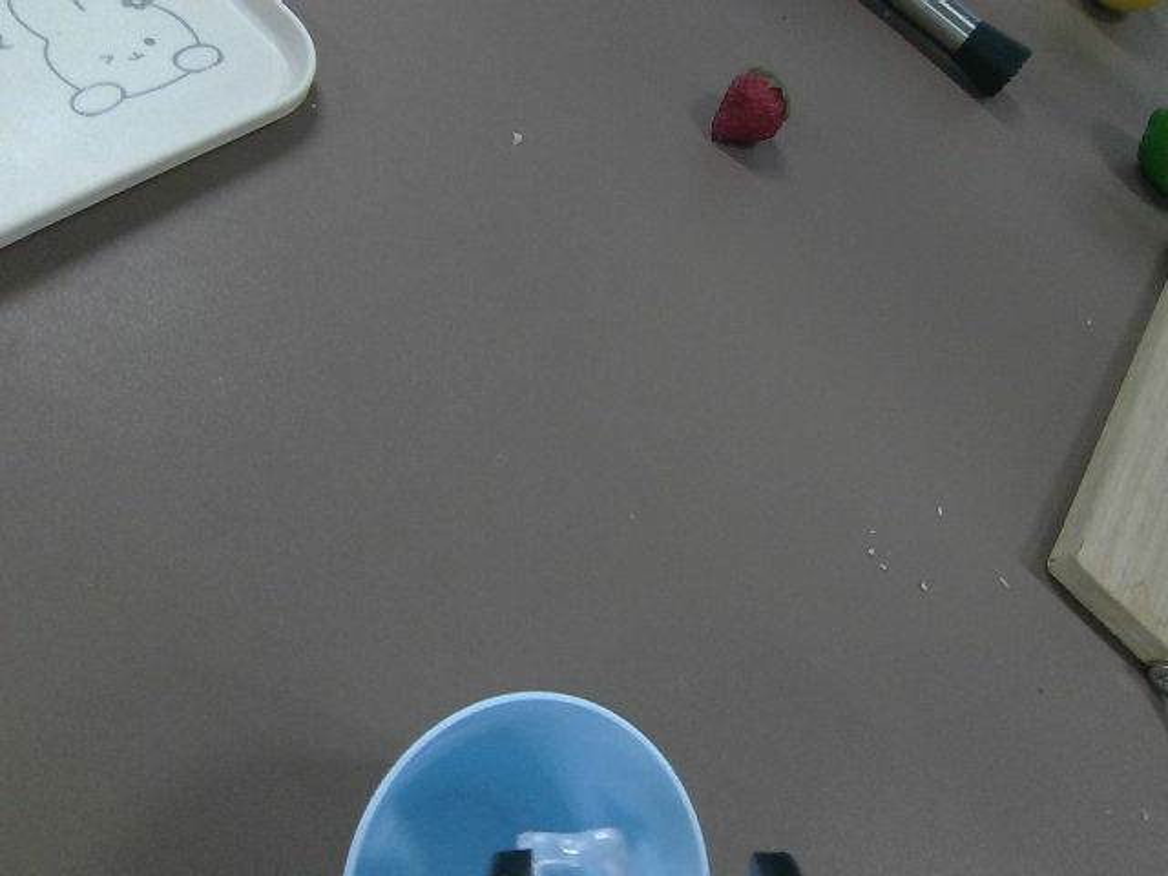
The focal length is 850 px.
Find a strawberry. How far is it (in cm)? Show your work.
Pixel: (756, 104)
Edge pixels: (723, 97), (781, 123)
Size in the image = √((781 - 723)² + (123 - 97)²) = 64 px
True size ≈ 3.0 cm
Depth = focal length · true size / size in the image = 850 · 3.0 / 64 = 39.8 cm
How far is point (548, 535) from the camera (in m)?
0.290
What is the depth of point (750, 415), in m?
0.343
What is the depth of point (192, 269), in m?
0.285
